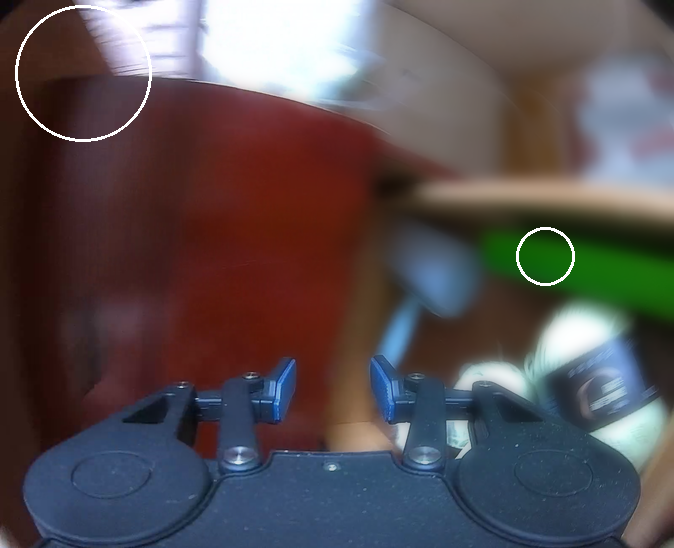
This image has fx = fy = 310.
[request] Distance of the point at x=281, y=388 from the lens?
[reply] 10.2 cm
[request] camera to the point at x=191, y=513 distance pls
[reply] 3.8 cm
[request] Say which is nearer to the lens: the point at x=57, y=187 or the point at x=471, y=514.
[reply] The point at x=471, y=514
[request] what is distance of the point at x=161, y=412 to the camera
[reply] 7.7 cm
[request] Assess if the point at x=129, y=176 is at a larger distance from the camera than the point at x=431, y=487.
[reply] Yes
